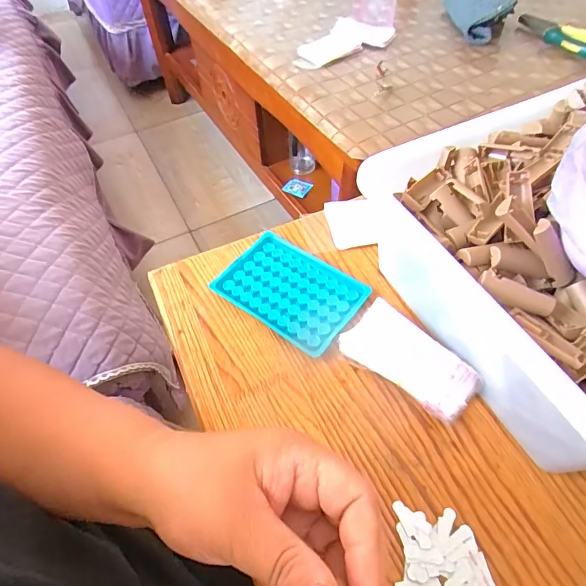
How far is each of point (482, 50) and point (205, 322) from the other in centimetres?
72.6

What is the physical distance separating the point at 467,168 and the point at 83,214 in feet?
2.15

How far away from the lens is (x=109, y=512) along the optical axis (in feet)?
0.72

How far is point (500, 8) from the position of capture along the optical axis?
738 mm

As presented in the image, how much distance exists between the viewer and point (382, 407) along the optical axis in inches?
13.41

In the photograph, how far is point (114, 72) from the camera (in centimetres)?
175.1

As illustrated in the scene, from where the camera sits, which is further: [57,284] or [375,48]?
[375,48]

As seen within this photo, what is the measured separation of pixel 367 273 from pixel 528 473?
215 millimetres

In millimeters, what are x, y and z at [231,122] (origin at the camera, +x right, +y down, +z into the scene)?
(-179, -495, 1200)

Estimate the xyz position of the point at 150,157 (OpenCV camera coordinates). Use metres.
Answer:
(-0.505, -0.480, 1.465)

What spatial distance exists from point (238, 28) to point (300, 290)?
0.73 meters

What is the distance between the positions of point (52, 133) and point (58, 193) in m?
0.22

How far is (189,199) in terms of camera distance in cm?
135.3

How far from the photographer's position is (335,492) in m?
0.19

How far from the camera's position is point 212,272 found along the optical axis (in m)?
0.42

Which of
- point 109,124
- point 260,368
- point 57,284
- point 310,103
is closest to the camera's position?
point 260,368

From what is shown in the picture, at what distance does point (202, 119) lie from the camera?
5.139 feet

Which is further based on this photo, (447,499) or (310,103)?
(310,103)

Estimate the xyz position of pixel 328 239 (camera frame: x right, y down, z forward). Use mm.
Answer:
(39, -59, 456)

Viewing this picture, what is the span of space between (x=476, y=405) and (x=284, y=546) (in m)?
0.23

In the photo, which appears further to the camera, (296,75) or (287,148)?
(287,148)

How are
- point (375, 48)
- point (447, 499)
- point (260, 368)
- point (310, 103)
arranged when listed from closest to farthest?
point (447, 499) → point (260, 368) → point (310, 103) → point (375, 48)

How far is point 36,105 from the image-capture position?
2.892ft
